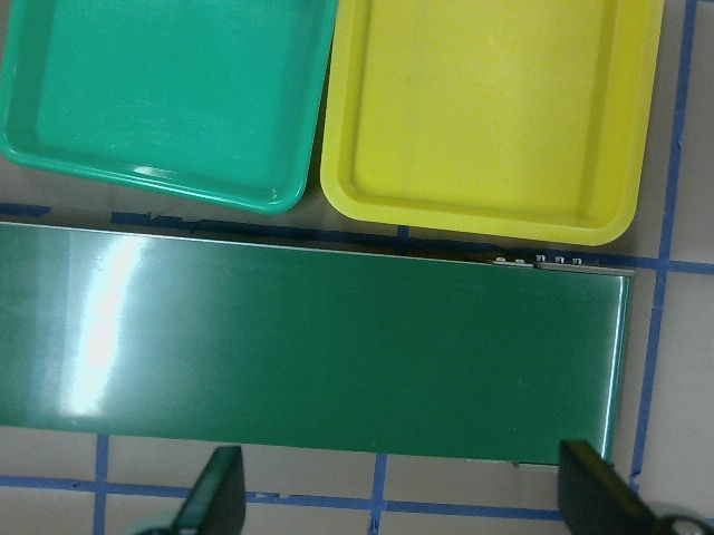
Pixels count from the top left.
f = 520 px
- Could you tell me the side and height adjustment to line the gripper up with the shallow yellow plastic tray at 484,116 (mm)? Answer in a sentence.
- To aim the arm at the shallow yellow plastic tray at 484,116, jog it 94 millimetres to the right and 154 millimetres up.
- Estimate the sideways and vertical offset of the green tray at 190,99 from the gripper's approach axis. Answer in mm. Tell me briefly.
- It's 153 millimetres to the left and 166 millimetres up.
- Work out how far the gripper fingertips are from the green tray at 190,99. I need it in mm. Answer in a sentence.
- The straight-line distance between the gripper tips and the green tray at 190,99 is 367 millimetres.
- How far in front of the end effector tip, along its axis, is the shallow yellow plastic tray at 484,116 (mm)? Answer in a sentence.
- The fingertips would draw even with the shallow yellow plastic tray at 484,116 after a forward move of 302 millimetres.
